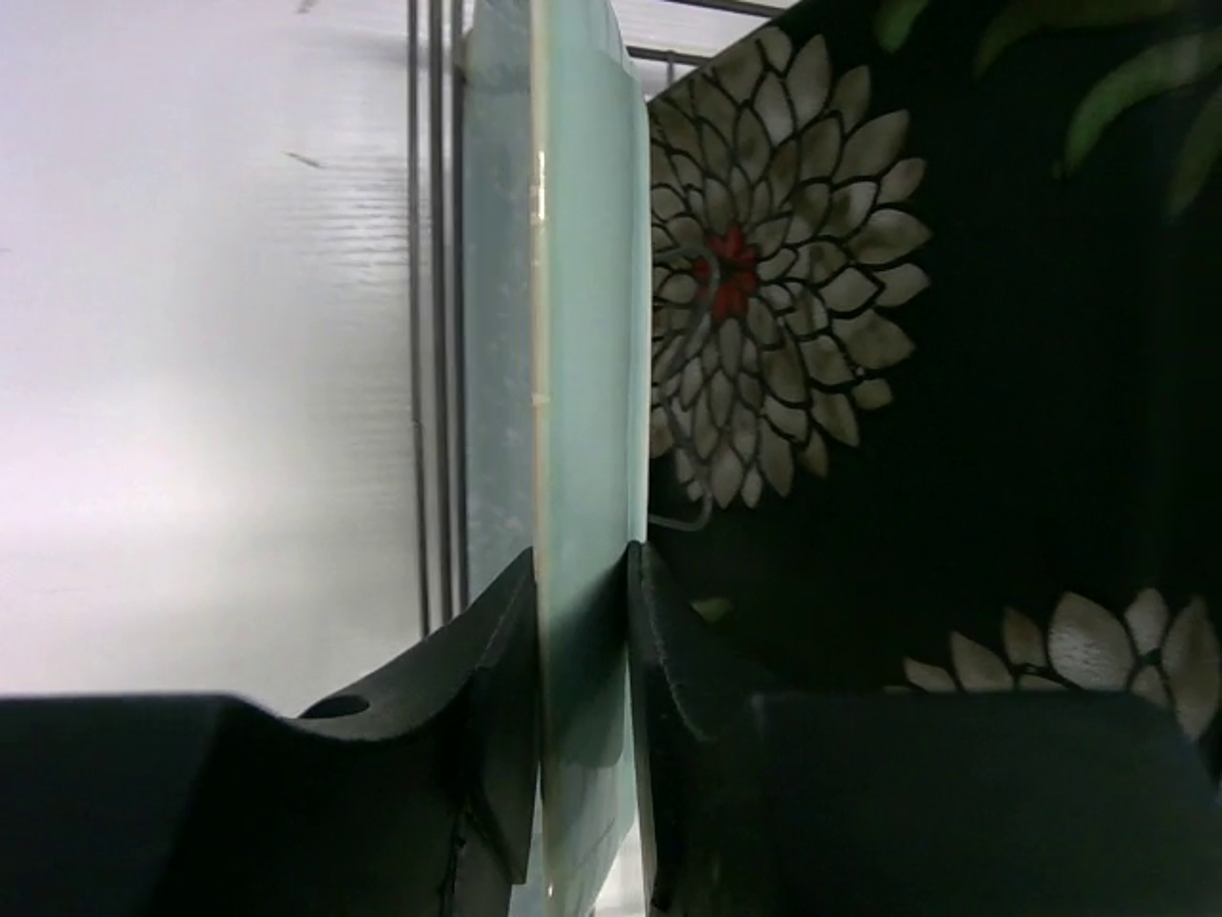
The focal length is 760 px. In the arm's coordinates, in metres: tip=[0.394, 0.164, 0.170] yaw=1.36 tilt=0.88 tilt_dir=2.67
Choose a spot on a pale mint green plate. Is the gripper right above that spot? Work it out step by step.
Pale mint green plate: pixel (573, 287)
Spot straight below the gripper: (588, 561)
Error right in the picture ~ -0.009 m
Error up in the picture ~ 0.047 m
Picture right, in the arm's axes = (cos(yaw), sin(yaw)) = (cos(1.36), sin(1.36)) = (0.209, 0.978)
Picture up, in the arm's axes = (-sin(yaw), cos(yaw)) = (-0.978, 0.209)
Move = error right * picture right + error up * picture up = -0.009 * (0.209, 0.978) + 0.047 * (-0.978, 0.209) = (-0.048, 0.001) m
Target = tip + move = (0.394, 0.164) + (-0.048, 0.001) = (0.346, 0.165) m
Distance to move = sqrt((-0.048)**2 + 0.001**2) = 0.048 m
Lined up (within 0.02 m)? 0.048 >= 0.02, so no
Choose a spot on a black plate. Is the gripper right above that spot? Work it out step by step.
Black plate: pixel (860, 287)
Spot straight below the gripper: (588, 561)
Error right in the picture ~ 0.070 m
Error up in the picture ~ 0.059 m
Picture right, in the arm's axes = (cos(yaw), sin(yaw)) = (cos(1.36), sin(1.36)) = (0.209, 0.978)
Picture up, in the arm's axes = (-sin(yaw), cos(yaw)) = (-0.978, 0.209)
Move = error right * picture right + error up * picture up = 0.070 * (0.209, 0.978) + 0.059 * (-0.978, 0.209) = (-0.043, 0.081) m
Target = tip + move = (0.394, 0.164) + (-0.043, 0.081) = (0.351, 0.245) m
Distance to move = sqrt((-0.043)**2 + 0.081**2) = 0.092 m
Lined up (within 0.02 m)? 0.092 >= 0.02, so no
